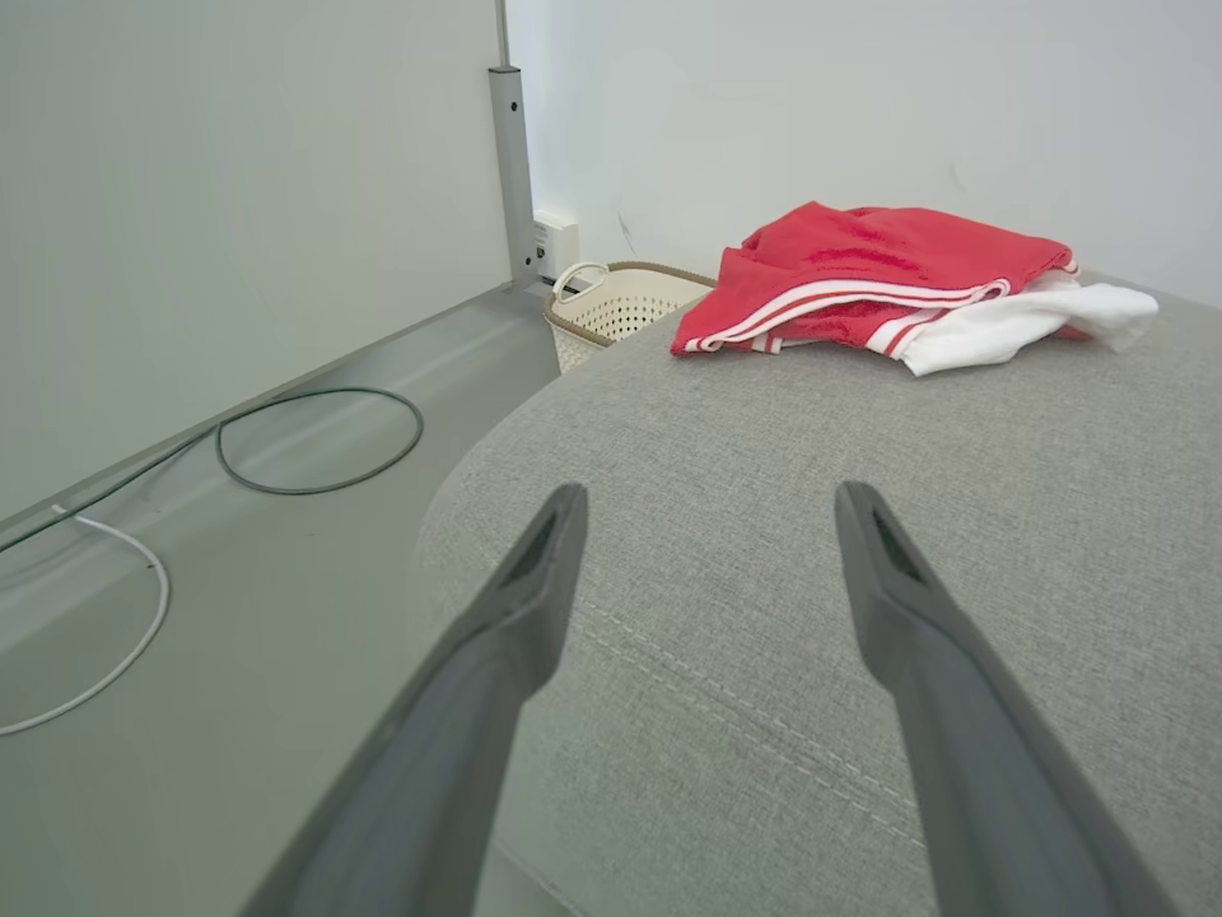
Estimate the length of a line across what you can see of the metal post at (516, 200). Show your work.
True span ~ 31.4 cm
Opposite edges: (504, 67), (524, 286)
Span in the image = sqrt((524 - 504)**2 + (286 - 67)**2) = 220 px
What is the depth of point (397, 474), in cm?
75.3
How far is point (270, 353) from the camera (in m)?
0.70
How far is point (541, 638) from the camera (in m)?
0.08
